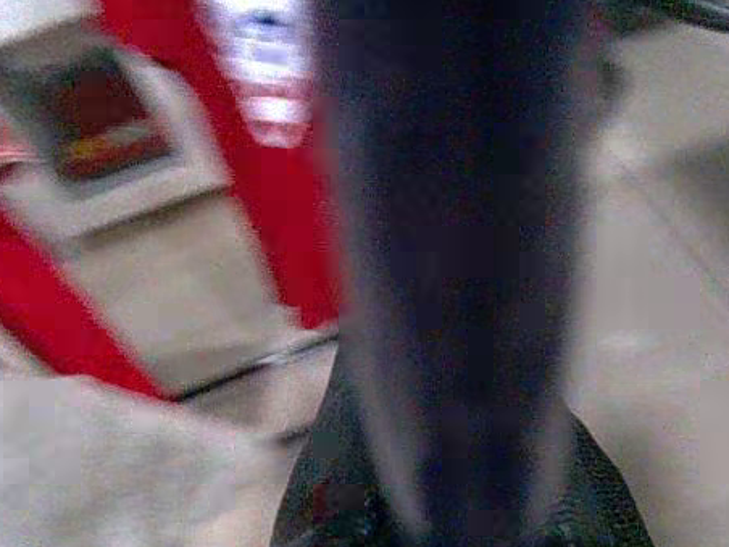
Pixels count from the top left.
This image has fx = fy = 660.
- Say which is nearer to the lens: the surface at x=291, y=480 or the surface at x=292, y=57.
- The nearer to the camera, of the surface at x=291, y=480 and the surface at x=292, y=57, is the surface at x=291, y=480.
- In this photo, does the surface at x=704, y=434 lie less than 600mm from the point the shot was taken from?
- no
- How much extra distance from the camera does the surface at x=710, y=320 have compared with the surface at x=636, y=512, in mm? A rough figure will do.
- Subtracting the depth of the surface at x=636, y=512 from that of the surface at x=710, y=320 gives 786mm.
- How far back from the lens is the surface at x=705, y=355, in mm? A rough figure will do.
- The depth at the surface at x=705, y=355 is 825mm.
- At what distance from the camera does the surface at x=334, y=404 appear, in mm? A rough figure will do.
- The z-distance from the camera to the surface at x=334, y=404 is 74mm.
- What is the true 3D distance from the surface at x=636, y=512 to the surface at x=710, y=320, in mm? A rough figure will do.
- Measured point to point, the surface at x=636, y=512 and the surface at x=710, y=320 are 898mm apart.
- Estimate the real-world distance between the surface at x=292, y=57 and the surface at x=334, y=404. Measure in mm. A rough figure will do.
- The surface at x=292, y=57 and the surface at x=334, y=404 sit about 537mm from each other.
